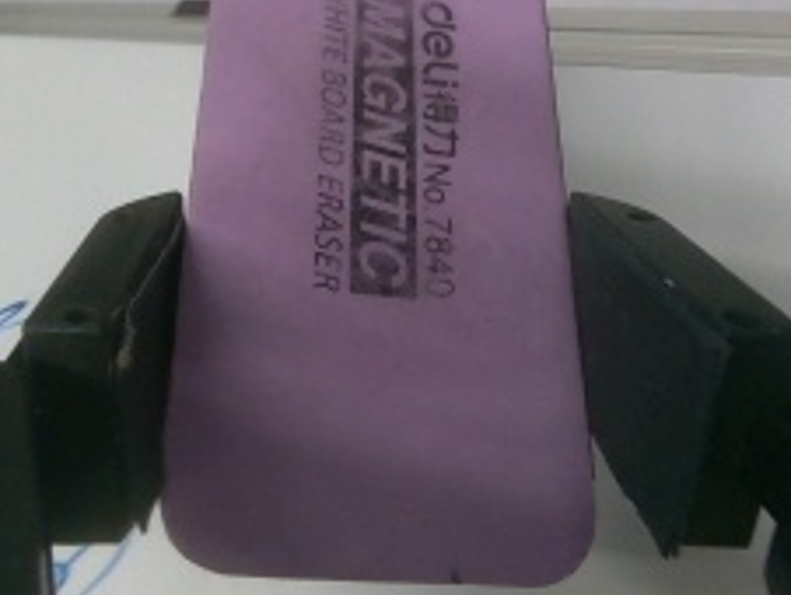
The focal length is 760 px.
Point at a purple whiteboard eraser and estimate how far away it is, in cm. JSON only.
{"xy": [376, 449], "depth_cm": 8.4}
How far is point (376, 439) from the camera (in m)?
0.084
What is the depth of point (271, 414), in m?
0.085
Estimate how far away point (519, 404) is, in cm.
8.6
